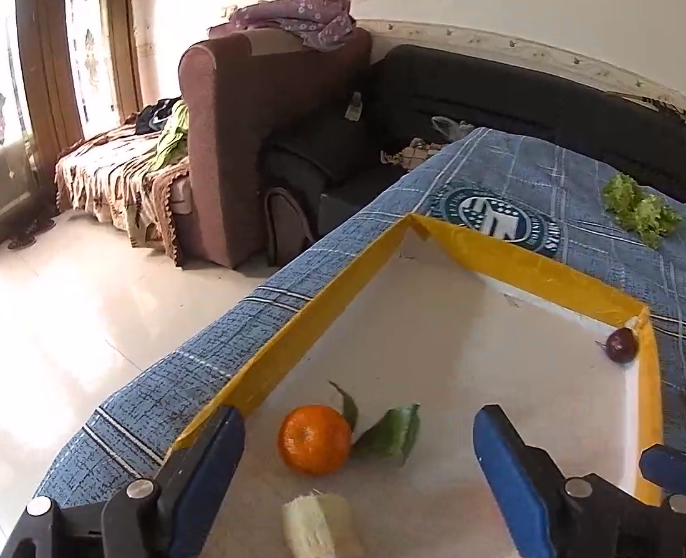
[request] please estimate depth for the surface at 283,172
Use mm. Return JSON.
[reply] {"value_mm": 1301}
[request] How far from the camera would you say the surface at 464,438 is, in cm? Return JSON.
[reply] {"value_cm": 19.8}
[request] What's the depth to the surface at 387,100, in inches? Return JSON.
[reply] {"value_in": 59.3}
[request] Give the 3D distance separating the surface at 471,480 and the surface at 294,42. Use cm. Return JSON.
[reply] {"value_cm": 141.5}
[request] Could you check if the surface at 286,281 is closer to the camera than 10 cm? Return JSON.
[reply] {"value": false}
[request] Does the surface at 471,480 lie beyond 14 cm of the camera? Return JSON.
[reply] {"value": true}
